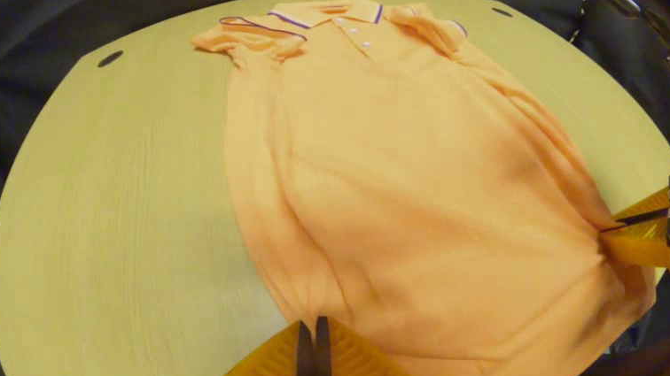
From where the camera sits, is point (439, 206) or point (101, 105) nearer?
point (439, 206)

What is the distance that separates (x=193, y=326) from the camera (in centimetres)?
13.8

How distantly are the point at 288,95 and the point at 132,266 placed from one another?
0.681 feet

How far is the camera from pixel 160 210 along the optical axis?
0.183 metres

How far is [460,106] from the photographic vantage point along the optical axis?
0.236 metres

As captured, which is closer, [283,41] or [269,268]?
[269,268]

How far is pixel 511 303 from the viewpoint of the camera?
0.142 metres

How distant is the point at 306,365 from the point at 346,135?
0.177 metres

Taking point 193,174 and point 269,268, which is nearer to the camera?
point 269,268

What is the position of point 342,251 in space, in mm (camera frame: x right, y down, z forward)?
(5, 43, 163)

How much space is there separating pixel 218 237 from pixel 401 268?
0.388 feet

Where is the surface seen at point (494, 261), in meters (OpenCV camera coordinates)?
(0.105, 0.052, 0.158)

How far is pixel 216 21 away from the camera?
395 mm

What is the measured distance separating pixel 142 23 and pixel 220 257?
0.652 metres

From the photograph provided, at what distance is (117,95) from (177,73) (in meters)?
0.097

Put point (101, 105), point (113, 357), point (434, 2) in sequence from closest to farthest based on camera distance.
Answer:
point (113, 357) → point (101, 105) → point (434, 2)

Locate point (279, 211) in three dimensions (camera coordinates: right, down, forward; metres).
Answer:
(-0.036, 0.017, 0.181)

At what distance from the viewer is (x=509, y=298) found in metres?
0.144

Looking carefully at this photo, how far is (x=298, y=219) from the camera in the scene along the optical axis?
0.578 feet

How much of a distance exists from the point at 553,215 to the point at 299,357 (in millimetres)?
213

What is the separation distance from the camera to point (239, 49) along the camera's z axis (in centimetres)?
28.6

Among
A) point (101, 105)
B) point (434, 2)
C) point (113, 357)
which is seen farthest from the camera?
point (434, 2)

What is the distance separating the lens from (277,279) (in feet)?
0.514
